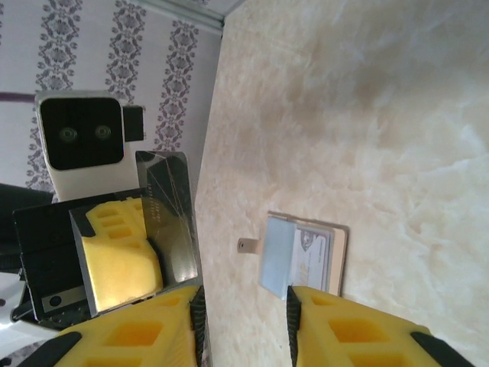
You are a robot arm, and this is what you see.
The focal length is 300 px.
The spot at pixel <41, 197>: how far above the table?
267mm
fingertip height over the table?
185mm
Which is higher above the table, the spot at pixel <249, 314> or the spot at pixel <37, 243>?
The spot at pixel <37, 243>
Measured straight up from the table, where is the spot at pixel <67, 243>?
241mm
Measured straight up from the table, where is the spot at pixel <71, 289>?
237mm
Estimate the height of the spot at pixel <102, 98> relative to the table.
233mm
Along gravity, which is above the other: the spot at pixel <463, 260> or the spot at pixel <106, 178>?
The spot at pixel <106, 178>
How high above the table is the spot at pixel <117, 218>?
219mm
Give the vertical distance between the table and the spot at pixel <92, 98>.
237mm
